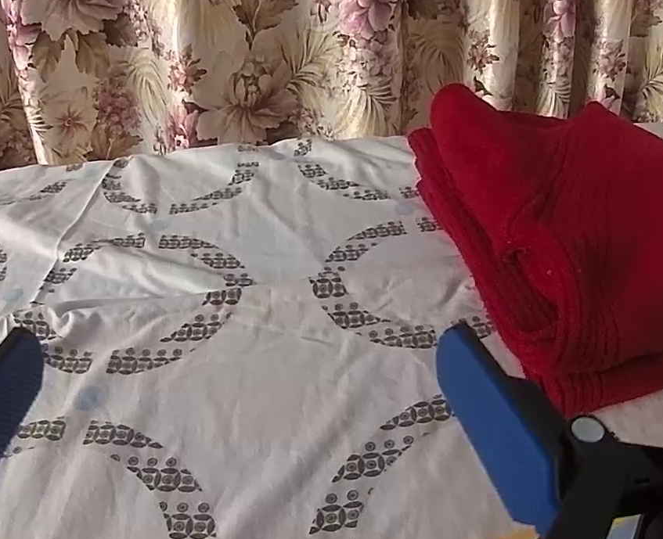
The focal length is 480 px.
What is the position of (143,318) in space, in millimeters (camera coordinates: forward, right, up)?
(284, -115, -33)

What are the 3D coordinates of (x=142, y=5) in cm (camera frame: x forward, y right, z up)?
(53.8, -24.5, 35.1)

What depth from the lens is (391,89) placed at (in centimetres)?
60.5

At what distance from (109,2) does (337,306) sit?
58.0 centimetres

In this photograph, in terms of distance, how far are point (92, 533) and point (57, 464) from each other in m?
0.046

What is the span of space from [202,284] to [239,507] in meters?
0.163

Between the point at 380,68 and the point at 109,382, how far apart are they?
49.9 cm

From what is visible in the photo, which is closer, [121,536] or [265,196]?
[121,536]

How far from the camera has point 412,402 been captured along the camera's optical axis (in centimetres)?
24.8

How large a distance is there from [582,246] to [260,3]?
21.64 inches

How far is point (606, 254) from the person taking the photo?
0.235 meters

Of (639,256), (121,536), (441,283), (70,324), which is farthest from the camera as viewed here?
(441,283)

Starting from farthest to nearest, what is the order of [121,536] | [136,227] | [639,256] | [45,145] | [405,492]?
[45,145]
[136,227]
[639,256]
[405,492]
[121,536]

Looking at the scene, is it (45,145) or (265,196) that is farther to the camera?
(45,145)

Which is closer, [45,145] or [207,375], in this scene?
[207,375]

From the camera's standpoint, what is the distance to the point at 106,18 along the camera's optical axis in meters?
0.579

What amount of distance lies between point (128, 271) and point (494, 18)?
549mm

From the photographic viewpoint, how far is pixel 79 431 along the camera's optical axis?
0.220 m

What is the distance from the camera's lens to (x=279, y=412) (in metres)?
0.244

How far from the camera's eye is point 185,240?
36.5 cm

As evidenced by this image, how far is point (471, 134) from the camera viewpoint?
31.2 centimetres

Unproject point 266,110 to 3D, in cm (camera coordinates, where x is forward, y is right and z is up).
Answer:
(67.5, -9.2, 23.2)

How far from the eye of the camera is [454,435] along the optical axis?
230 millimetres
